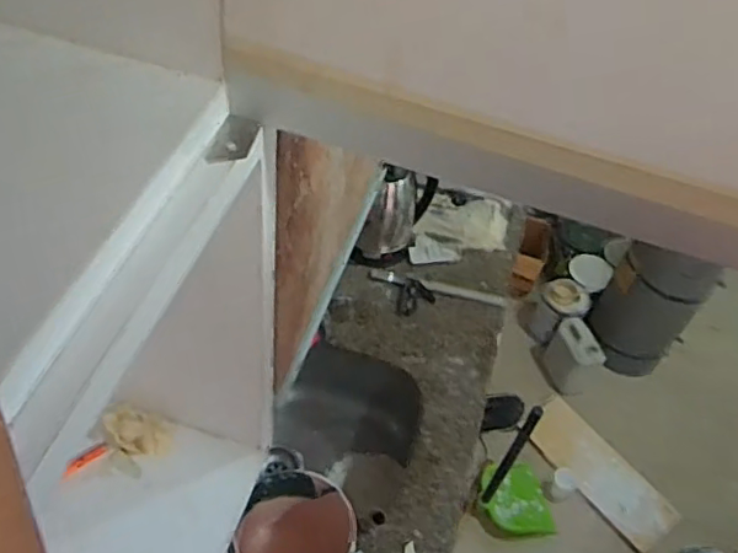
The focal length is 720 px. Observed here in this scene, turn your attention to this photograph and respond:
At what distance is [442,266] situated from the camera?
5.524 feet

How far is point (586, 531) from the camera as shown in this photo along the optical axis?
2.215 meters

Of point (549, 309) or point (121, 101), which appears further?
point (549, 309)

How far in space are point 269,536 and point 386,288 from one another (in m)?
0.656

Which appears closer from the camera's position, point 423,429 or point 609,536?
point 423,429

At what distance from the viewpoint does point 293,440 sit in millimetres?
1553

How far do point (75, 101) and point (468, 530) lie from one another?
6.666 ft

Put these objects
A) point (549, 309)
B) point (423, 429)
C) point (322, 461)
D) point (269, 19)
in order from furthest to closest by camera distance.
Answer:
point (549, 309) → point (322, 461) → point (423, 429) → point (269, 19)

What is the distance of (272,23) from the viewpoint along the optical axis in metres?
0.320

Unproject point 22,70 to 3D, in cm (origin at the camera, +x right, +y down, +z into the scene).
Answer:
(-16.3, -9.7, 33.6)

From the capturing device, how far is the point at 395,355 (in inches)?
56.92

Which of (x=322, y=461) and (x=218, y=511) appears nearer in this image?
(x=218, y=511)

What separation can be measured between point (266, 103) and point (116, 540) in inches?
13.30

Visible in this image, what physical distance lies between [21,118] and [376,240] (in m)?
1.334

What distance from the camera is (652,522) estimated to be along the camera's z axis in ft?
7.266

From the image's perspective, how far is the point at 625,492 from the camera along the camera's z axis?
89.15 inches

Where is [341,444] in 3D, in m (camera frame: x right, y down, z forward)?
(-0.061, 0.373, 1.572)

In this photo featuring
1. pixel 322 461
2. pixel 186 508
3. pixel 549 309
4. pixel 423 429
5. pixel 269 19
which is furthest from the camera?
pixel 549 309

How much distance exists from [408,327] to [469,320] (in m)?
0.143

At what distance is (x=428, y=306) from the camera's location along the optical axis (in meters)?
1.595

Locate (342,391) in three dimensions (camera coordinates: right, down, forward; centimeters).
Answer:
(-5.9, 25.7, 158.9)

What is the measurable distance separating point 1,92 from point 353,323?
47.05 inches

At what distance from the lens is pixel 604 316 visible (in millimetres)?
2724
